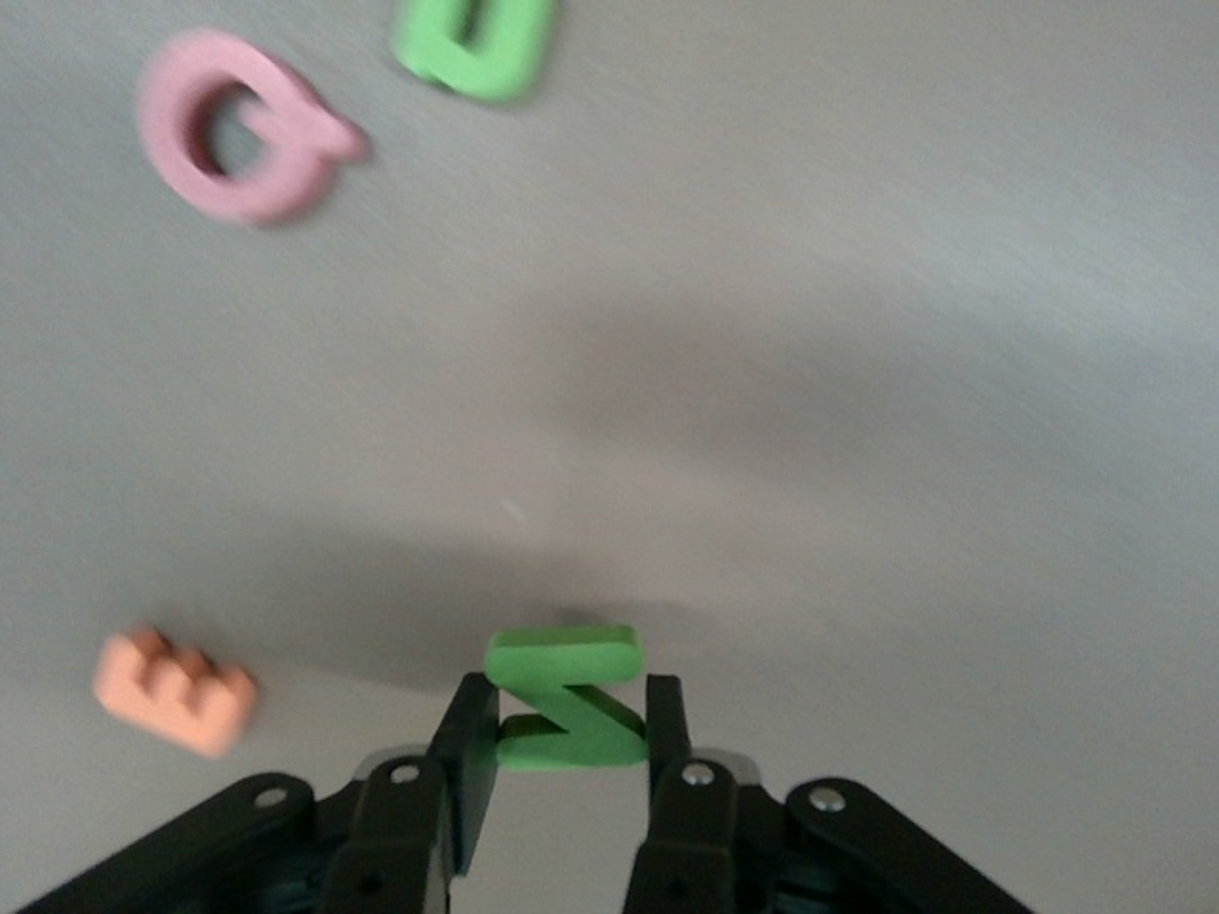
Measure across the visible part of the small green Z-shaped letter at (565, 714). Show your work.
Real size: about 3.0 cm
Edge pixels: (562, 629), (568, 768)
Apparent size = sqrt((568 - 562)^2 + (768 - 629)^2) = 139 px
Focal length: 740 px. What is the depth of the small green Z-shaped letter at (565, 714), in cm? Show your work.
Distance from the camera = focal length * real size / apparent size = 740 * 3.0 / 139 = 16.0 cm
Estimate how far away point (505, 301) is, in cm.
15.6
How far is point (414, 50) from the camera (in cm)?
13.5
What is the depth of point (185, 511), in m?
0.170
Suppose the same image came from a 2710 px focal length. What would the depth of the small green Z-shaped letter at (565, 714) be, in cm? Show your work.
Distance from the camera = focal length * real size / apparent size = 2710 * 3.0 / 139 = 58.5 cm
